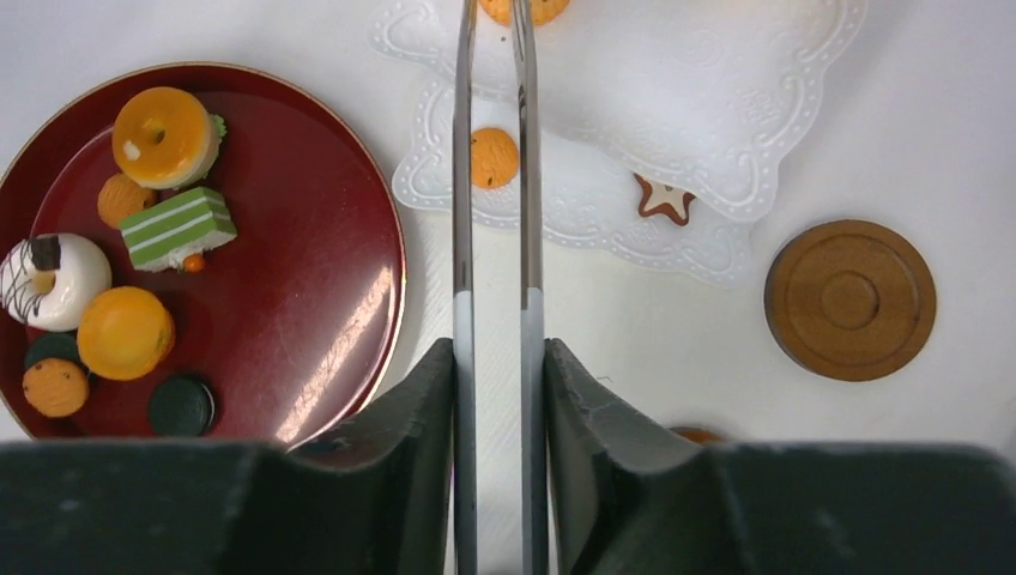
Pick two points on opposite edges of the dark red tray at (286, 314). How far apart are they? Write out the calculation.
True size: about 21.7 cm
Edge pixels: (197, 372), (208, 64)
Size in the image = sqrt((208 - 197)^2 + (372 - 64)^2) = 308 px
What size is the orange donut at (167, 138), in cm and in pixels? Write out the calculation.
True size: about 7.1 cm
Edge pixels: (112, 138), (219, 138)
Size in the image = 219 - 112 = 107 px
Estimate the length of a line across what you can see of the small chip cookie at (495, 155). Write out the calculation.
True size: about 4.3 cm
Edge pixels: (495, 128), (495, 188)
Size in the image = 188 - 128 = 60 px
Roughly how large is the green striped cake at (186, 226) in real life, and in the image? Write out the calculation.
True size: about 6.9 cm
Edge pixels: (129, 253), (226, 209)
Size in the image = sqrt((226 - 129)^2 + (253 - 209)^2) = 107 px
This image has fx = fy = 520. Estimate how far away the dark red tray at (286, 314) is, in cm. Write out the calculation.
Depth = focal length * true size / size in the image = 520 * 21.7 / 308 = 36.6 cm
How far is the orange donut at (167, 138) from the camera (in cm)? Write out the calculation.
Depth = focal length * true size / size in the image = 520 * 7.1 / 107 = 34.5 cm
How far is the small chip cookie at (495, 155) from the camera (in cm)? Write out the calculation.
Depth = focal length * true size / size in the image = 520 * 4.3 / 60 = 37.3 cm
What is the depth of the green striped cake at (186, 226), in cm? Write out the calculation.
Depth = focal length * true size / size in the image = 520 * 6.9 / 107 = 33.5 cm
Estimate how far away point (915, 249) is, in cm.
34.7
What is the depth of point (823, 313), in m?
0.35
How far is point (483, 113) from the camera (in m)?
0.37
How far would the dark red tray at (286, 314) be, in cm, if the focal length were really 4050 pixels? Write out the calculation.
Depth = focal length * true size / size in the image = 4050 * 21.7 / 308 = 285.3 cm
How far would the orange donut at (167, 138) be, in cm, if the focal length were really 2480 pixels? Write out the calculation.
Depth = focal length * true size / size in the image = 2480 * 7.1 / 107 = 164.6 cm
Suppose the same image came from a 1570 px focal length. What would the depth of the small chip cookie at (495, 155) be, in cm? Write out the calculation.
Depth = focal length * true size / size in the image = 1570 * 4.3 / 60 = 112.5 cm
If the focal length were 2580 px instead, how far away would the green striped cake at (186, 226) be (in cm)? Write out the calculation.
Depth = focal length * true size / size in the image = 2580 * 6.9 / 107 = 166.4 cm
